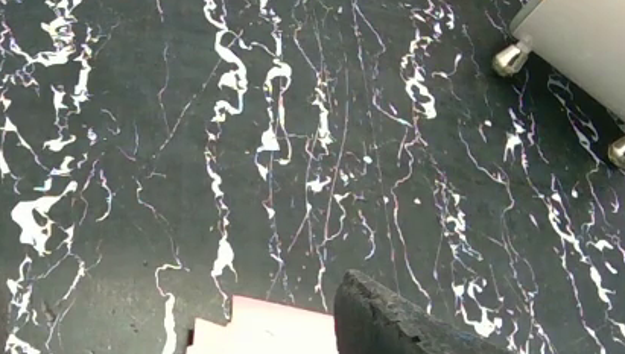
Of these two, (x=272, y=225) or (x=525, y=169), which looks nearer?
(x=272, y=225)

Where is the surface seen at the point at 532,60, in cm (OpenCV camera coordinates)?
(20.5, -11.1, 68.6)

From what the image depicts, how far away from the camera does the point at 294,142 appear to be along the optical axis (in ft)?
1.679

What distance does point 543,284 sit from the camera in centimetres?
52.9

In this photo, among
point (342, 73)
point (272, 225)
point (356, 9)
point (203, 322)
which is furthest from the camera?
point (356, 9)

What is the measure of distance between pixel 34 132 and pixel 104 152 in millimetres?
49

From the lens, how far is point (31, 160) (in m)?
0.412

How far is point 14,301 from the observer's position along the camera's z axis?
0.358 meters

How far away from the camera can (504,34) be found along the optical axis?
0.693 metres

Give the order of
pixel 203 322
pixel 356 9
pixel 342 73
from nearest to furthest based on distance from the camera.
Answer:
pixel 203 322
pixel 342 73
pixel 356 9

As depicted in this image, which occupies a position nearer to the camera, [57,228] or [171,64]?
[57,228]

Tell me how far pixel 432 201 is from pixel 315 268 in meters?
0.125

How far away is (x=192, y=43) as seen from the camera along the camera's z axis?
52.7 cm

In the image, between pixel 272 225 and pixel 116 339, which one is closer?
pixel 116 339

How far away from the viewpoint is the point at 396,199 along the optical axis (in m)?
0.519

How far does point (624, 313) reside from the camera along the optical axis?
1.790 ft

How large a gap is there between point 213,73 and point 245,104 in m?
0.036

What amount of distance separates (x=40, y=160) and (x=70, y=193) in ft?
0.106

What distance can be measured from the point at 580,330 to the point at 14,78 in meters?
0.449

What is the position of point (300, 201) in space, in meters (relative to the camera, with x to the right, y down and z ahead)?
(-0.011, 0.018, 0.483)

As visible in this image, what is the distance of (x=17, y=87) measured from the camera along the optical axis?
43.9 cm

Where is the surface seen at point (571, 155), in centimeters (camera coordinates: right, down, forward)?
(21.9, -1.7, 62.7)

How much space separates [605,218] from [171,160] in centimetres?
36.9
